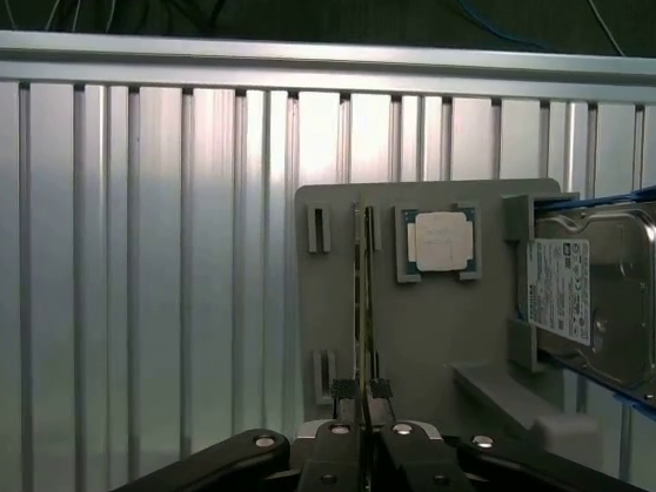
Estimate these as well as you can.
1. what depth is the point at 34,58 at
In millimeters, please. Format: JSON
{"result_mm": 345}
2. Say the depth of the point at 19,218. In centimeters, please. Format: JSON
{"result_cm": 34.4}
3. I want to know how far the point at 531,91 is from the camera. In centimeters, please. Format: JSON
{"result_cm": 36.5}
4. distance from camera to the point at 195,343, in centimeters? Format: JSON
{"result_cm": 35.2}
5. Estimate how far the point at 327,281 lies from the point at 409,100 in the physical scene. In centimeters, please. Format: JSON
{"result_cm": 15.4}
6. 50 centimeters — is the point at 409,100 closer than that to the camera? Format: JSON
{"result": true}
